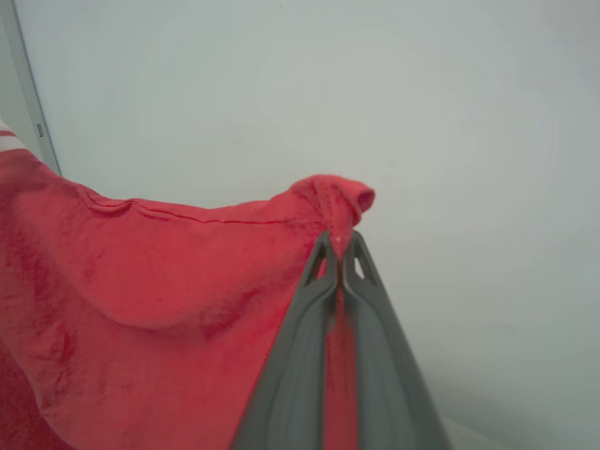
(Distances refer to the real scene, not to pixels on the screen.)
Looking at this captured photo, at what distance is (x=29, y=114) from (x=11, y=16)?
0.244 m

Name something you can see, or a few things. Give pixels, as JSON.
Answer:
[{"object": "stitched hem", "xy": [189, 219]}]

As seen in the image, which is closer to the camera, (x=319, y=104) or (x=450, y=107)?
(x=450, y=107)

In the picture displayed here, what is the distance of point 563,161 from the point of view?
0.336 meters

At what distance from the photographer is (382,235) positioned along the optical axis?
511 millimetres

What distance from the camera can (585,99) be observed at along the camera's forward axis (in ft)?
0.992

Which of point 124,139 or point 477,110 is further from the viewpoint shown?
point 124,139

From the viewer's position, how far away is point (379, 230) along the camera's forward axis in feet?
1.676

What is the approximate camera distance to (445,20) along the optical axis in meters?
0.351

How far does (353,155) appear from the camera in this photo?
48.4cm

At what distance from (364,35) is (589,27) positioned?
26.4 cm

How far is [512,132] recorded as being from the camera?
355 mm

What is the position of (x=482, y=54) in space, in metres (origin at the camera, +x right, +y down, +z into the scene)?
(0.222, -0.210, 0.342)

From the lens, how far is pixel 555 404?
45.9cm

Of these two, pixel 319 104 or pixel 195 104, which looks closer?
pixel 319 104

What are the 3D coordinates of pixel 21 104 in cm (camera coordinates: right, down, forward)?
(-76.0, -32.9, 88.6)

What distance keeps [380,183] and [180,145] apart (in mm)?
451

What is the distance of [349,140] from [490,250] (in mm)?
275
